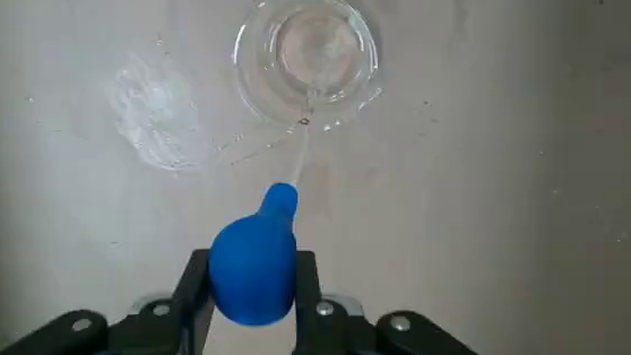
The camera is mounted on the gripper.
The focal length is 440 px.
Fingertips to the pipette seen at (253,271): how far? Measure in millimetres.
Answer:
24
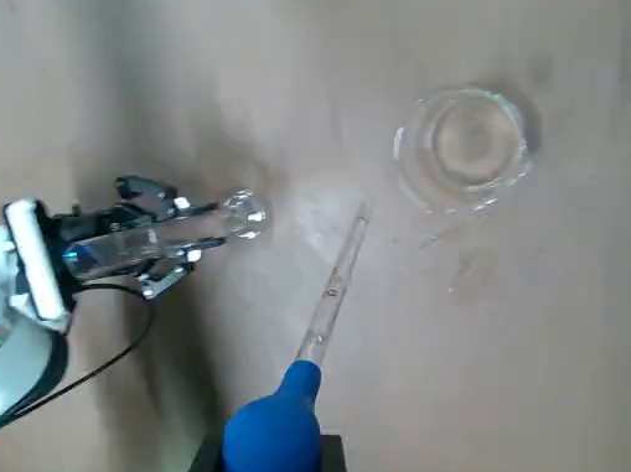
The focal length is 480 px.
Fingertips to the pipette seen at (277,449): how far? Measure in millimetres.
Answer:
25
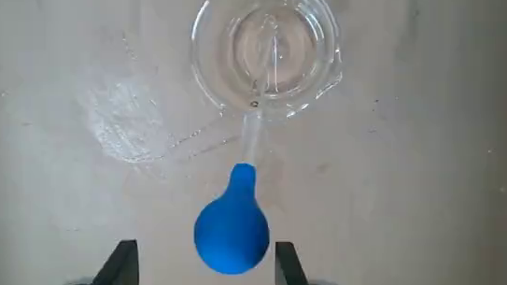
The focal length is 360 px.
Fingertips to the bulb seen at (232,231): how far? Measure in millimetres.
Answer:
17
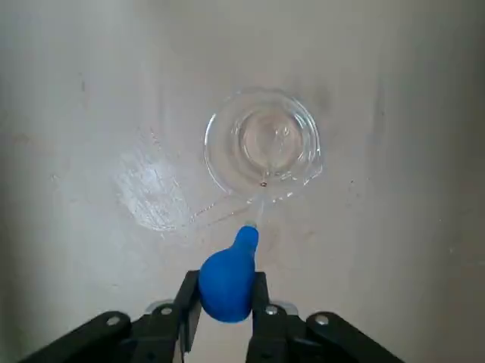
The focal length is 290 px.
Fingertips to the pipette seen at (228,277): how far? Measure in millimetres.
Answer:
23
